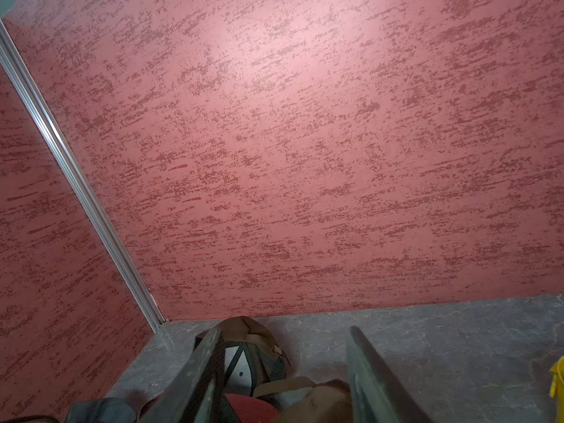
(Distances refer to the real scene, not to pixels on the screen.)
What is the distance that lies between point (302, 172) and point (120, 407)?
2.088ft

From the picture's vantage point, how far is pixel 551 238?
1.520 ft

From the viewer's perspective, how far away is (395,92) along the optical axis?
0.436m

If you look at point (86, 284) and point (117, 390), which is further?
point (86, 284)

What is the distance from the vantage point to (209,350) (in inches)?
3.11

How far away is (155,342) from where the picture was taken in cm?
79.1

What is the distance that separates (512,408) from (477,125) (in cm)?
43.6

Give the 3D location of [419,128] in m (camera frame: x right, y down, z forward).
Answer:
(0.262, -0.148, 0.448)

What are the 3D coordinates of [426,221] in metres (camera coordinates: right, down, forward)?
(0.311, 0.020, 0.509)

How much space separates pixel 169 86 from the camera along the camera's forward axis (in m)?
0.543

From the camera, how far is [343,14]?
0.411 meters

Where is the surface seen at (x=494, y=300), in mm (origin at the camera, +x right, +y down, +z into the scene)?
(479, 187, 535)

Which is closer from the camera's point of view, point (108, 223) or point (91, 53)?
point (91, 53)

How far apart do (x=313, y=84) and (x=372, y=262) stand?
39.9 centimetres

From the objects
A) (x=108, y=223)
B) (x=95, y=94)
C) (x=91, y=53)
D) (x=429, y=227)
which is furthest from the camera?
(x=108, y=223)

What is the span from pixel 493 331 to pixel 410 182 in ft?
1.066

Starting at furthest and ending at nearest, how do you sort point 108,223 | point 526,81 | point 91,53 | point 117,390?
point 108,223 > point 117,390 > point 91,53 > point 526,81

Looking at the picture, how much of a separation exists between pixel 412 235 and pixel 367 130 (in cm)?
24.1

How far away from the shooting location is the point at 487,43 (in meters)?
0.382

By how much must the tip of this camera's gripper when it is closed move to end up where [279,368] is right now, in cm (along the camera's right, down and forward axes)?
(-1.1, 26.8, 42.5)

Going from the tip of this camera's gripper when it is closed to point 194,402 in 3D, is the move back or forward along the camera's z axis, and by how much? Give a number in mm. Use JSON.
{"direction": "back", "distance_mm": 33}

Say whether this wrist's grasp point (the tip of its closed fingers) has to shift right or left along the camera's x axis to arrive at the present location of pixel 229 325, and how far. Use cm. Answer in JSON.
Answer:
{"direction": "left", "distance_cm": 12.4}

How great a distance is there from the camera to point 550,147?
1.349ft

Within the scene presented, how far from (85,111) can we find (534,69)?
0.978m

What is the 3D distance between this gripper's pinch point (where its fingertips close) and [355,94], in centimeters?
46.2

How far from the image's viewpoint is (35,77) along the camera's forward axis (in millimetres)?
640

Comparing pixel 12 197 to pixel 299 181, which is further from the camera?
pixel 12 197
